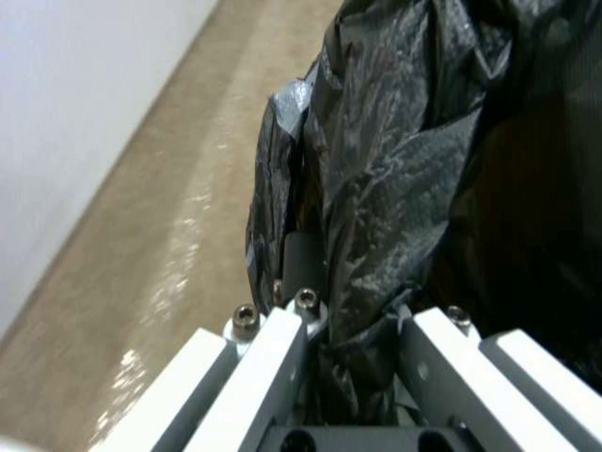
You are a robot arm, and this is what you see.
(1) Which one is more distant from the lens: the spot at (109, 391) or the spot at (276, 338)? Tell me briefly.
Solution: Farther: the spot at (109, 391)
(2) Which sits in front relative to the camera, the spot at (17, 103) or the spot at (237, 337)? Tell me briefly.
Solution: The spot at (237, 337) is closest.
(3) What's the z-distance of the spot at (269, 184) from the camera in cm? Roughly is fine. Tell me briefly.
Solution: Approximately 13 cm.
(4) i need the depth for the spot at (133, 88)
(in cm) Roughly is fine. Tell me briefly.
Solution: Looks like 61 cm.
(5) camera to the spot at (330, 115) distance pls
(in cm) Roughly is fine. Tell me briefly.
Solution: It's about 10 cm away.
